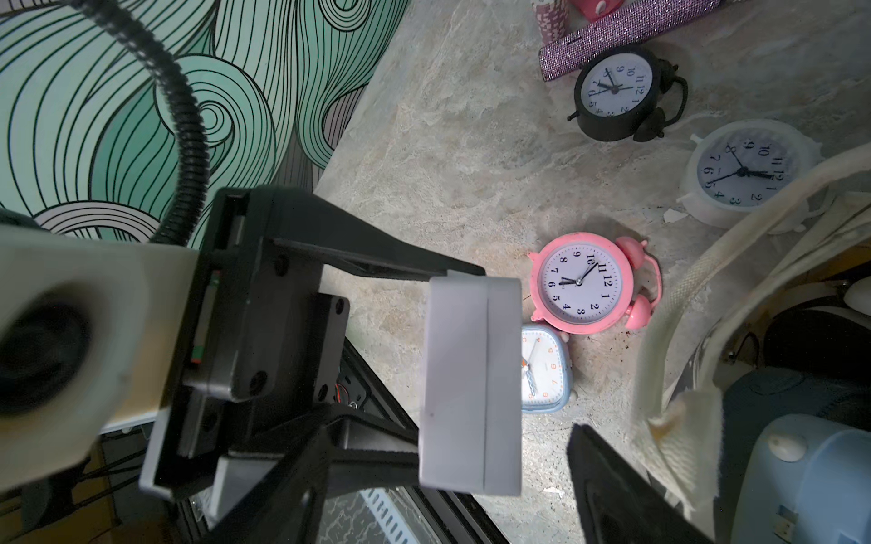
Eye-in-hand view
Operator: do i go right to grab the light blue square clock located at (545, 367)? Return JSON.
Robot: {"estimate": true}
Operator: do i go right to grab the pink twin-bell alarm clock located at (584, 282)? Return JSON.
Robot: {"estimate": true}
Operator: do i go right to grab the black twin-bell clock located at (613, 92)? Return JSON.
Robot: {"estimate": true}
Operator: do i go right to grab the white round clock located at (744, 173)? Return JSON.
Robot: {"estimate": true}
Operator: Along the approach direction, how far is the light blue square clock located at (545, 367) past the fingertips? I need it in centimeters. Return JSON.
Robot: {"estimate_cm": 20.7}
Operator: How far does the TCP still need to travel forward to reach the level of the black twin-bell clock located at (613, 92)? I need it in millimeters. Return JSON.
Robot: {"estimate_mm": 336}
